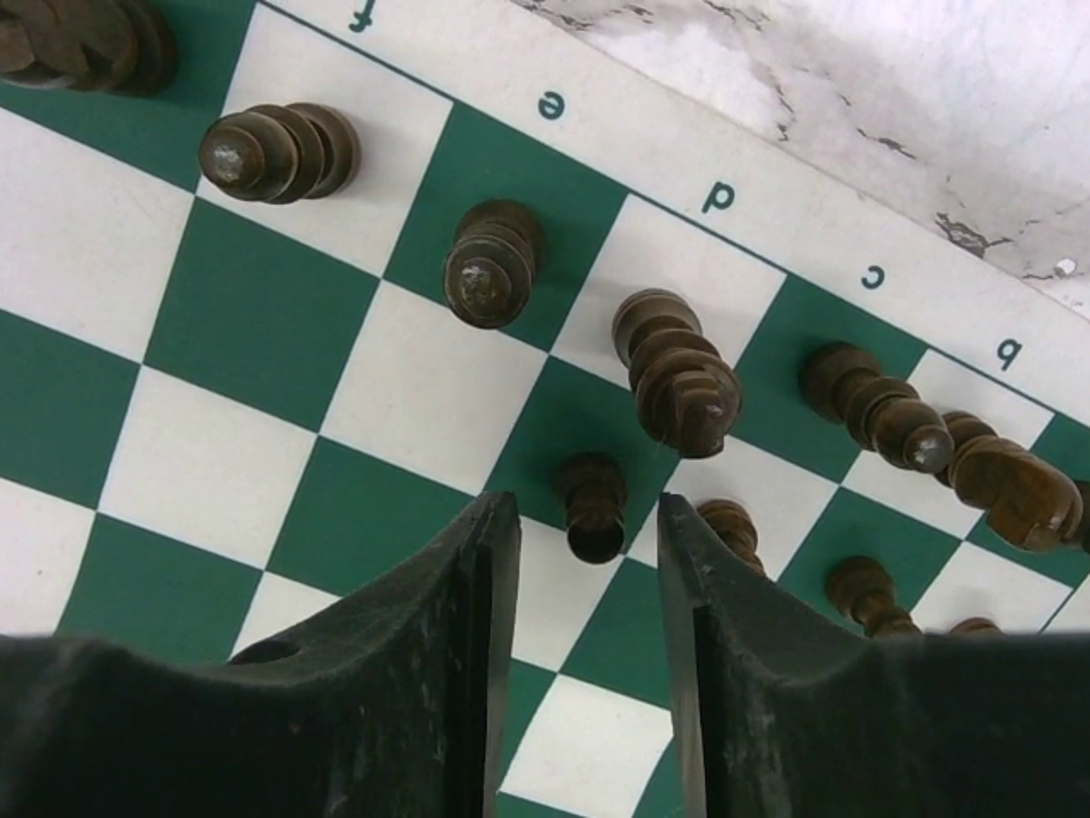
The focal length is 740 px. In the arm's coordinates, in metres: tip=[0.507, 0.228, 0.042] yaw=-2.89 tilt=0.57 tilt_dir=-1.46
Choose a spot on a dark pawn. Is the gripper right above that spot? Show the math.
Dark pawn: pixel (591, 491)
Spot straight below the gripper: (585, 505)
Offset right in the image ≈ 0.001 m
Offset up in the image ≈ 0.001 m
Image right, in the arm's axes = (cos(yaw), sin(yaw)) = (cos(-2.89), sin(-2.89)) = (-0.969, -0.249)
Image up, in the arm's axes = (-sin(yaw), cos(yaw)) = (0.249, -0.969)
Move = offset right × image right + offset up × image up = 0.001 × (-0.969, -0.249) + 0.001 × (0.249, -0.969) = (-0.001, -0.001) m
New position = tip + move = (0.507, 0.228) + (-0.001, -0.001) = (0.506, 0.227) m
Distance to move = √((-0.001)² + (-0.001)²) = 0.001 m
Lined up (within 0.02 m)? 0.001 < 0.02, so yes
